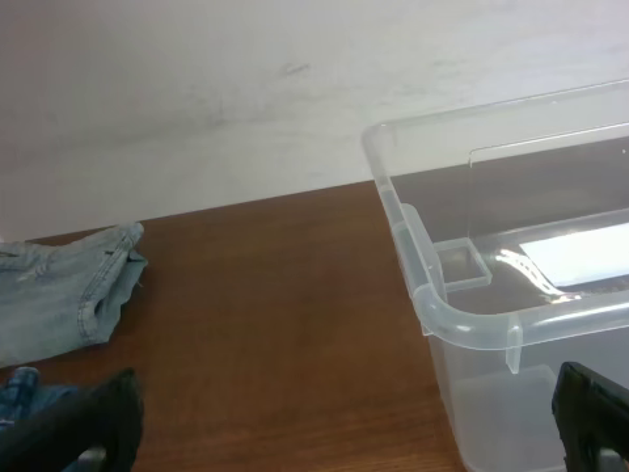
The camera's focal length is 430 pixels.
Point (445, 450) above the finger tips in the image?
no
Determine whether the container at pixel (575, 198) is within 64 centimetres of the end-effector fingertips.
yes
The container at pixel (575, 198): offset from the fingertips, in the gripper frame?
22.9 centimetres to the right; 8.2 centimetres down; 33.5 centimetres forward
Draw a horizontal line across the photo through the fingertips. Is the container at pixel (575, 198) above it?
yes
